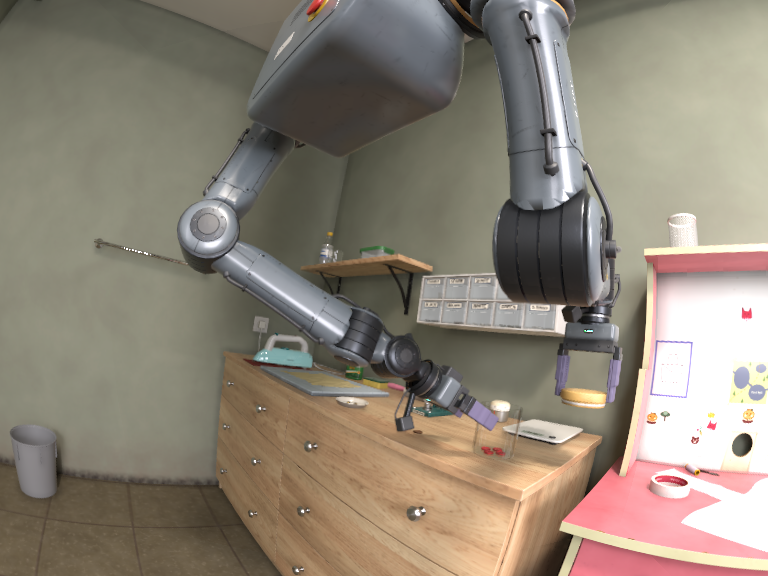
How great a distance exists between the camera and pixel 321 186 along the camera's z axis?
207.2cm

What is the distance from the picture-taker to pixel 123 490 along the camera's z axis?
1.16m

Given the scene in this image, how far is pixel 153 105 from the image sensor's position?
136.9cm

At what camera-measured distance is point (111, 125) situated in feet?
4.04

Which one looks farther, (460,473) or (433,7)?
(460,473)

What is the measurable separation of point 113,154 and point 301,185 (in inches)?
43.37

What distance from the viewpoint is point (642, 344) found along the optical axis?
2.547ft

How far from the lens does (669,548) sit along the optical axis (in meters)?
0.26

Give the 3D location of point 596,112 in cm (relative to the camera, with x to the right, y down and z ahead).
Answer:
(75.8, -62.6, 97.5)

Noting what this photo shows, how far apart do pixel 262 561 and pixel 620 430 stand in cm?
136.2

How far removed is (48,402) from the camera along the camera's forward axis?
40.60 inches

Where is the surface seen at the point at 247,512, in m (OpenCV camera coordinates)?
(-0.578, 0.950, 1.187)

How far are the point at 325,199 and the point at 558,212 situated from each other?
1.98 metres

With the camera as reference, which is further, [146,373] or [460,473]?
[146,373]

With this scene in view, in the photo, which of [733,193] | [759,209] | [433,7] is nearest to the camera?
[433,7]

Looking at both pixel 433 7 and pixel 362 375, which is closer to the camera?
pixel 433 7

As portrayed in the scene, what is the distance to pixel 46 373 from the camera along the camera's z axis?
1.04 metres

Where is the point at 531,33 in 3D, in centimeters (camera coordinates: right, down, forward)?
(12.6, -21.8, 22.4)

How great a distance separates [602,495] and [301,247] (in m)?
1.85

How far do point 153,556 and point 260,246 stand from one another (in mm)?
1592

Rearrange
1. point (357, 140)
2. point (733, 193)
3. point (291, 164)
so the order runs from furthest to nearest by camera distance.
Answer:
point (291, 164), point (733, 193), point (357, 140)

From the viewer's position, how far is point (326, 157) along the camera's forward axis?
2.09 meters

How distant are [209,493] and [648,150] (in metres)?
2.41
